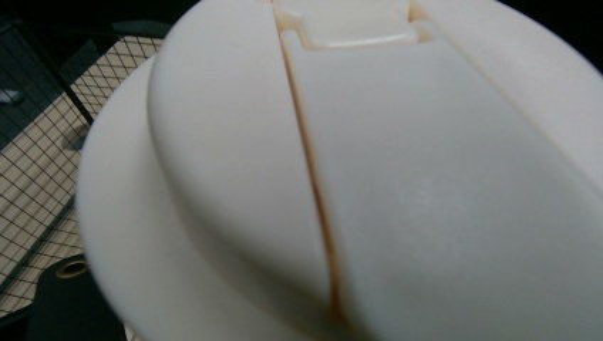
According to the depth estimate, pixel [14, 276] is twelve inches from the camera.
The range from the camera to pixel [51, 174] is fifteen inches.
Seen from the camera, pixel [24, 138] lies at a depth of sixteen inches.
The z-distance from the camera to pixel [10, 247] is twelve inches.
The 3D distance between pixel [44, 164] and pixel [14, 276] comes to six inches.
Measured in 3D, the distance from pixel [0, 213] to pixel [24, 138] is five inches.
